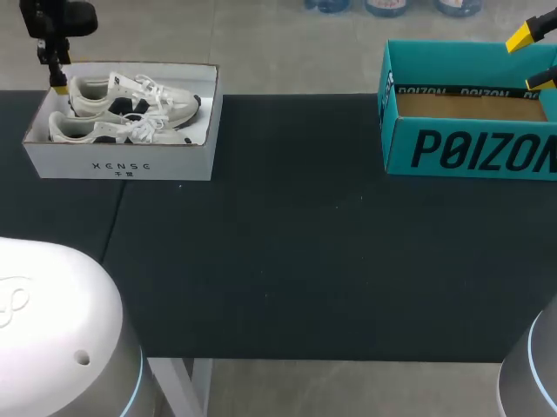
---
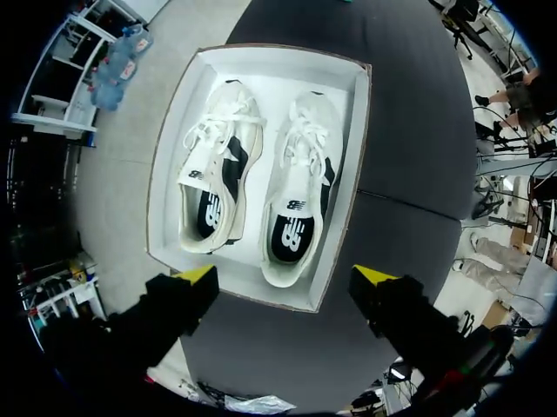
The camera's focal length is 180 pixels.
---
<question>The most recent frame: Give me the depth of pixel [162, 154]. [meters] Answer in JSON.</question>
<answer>{"answer_m": 0.237}</answer>
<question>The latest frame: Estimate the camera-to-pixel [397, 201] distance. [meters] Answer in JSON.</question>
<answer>{"answer_m": 0.306}</answer>
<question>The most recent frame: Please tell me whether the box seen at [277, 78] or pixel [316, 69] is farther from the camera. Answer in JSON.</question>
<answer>{"answer": "box seen at [277, 78]"}</answer>
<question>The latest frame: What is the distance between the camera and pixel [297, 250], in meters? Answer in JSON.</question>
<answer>{"answer_m": 0.278}</answer>
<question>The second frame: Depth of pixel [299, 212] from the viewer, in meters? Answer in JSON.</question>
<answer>{"answer_m": 0.231}</answer>
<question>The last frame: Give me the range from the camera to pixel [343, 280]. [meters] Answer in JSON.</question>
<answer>{"answer_m": 0.328}</answer>
